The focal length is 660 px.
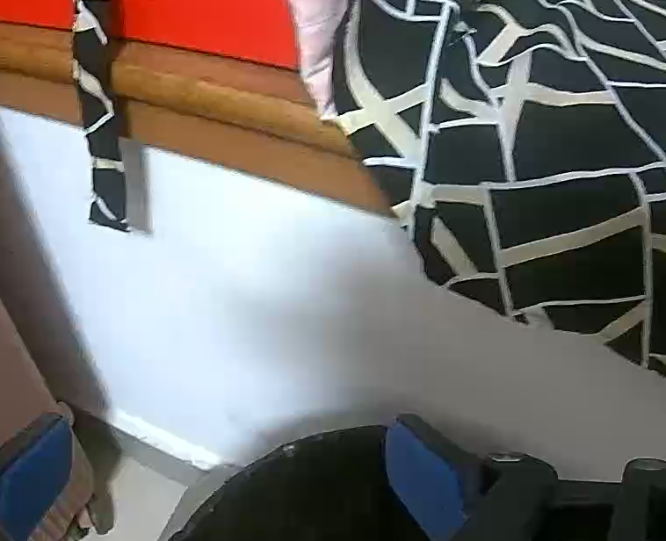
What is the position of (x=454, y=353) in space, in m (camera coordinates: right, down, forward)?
(0.084, 0.056, 0.446)

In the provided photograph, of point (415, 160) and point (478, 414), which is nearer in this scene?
point (415, 160)

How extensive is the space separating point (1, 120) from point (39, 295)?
0.239m

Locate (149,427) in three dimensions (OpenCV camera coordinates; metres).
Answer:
(-0.220, 0.193, 0.770)

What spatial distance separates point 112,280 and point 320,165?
0.962ft

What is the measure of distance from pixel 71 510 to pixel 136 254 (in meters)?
0.374

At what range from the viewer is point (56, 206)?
513 millimetres

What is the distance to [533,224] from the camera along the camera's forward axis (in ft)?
0.955

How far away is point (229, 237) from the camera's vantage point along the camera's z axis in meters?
0.450

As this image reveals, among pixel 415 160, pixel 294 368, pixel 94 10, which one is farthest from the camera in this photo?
pixel 294 368

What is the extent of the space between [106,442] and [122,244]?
420mm

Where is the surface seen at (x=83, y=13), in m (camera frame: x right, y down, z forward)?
(-0.128, -0.136, 0.311)

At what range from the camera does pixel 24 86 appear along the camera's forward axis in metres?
0.387

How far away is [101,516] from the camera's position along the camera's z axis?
2.492 ft

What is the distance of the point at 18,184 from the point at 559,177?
43.5cm

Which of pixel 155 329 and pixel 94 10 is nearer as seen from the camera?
pixel 94 10

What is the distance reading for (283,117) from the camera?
31.3 centimetres

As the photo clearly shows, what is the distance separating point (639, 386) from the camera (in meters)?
0.395

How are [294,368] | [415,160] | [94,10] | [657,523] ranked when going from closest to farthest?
1. [657,523]
2. [415,160]
3. [94,10]
4. [294,368]

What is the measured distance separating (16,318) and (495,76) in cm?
59.9

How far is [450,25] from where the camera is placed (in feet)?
0.984

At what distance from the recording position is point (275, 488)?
0.469 metres

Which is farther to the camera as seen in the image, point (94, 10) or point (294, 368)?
point (294, 368)
